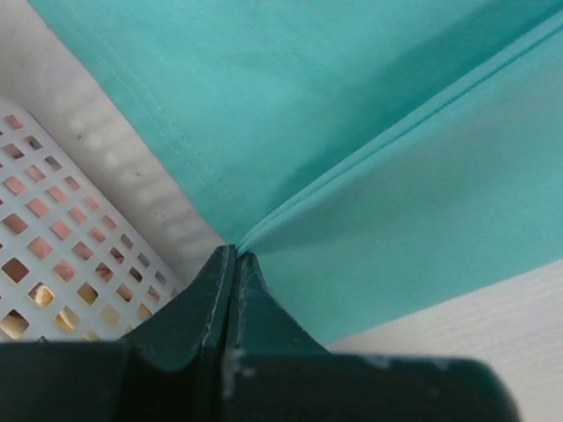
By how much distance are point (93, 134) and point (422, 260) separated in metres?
0.142

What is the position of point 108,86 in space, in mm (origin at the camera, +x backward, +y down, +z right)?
(-179, -49, -68)

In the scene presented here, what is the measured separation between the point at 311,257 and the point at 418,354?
71 mm

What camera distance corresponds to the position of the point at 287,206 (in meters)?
0.180

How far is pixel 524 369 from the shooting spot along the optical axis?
20.1 cm

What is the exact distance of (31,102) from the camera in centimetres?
19.0

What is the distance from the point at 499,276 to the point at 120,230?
14.9 centimetres

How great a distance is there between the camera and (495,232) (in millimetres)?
174

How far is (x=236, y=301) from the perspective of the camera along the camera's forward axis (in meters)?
0.099

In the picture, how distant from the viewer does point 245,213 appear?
0.193 m

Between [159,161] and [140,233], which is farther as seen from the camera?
[140,233]

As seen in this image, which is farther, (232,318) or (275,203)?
(275,203)

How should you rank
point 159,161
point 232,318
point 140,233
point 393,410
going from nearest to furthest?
point 393,410
point 232,318
point 159,161
point 140,233

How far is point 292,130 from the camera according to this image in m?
0.175

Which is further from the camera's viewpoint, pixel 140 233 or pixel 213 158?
pixel 140 233

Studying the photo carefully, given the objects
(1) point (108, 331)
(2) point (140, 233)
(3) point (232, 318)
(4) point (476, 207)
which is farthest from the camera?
(2) point (140, 233)

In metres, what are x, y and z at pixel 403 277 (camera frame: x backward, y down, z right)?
(-0.188, 0.026, 0.048)

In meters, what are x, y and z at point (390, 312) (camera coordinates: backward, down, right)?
(-0.198, 0.042, 0.045)

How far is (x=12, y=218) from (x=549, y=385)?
0.217 meters

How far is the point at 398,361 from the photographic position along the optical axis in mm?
33

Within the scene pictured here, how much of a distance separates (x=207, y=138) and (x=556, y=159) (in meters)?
0.121

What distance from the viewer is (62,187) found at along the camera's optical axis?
0.562ft
